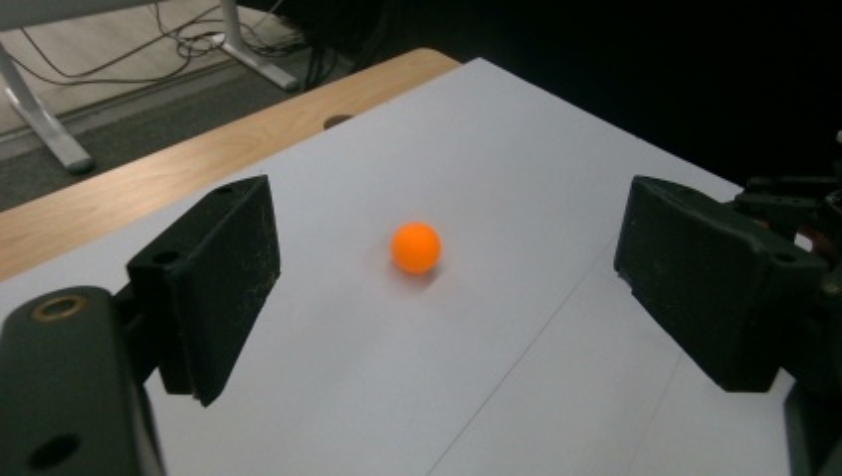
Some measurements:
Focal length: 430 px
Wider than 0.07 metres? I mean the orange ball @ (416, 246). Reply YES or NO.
NO
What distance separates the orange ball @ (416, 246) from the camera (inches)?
About 13.0 inches from the camera.
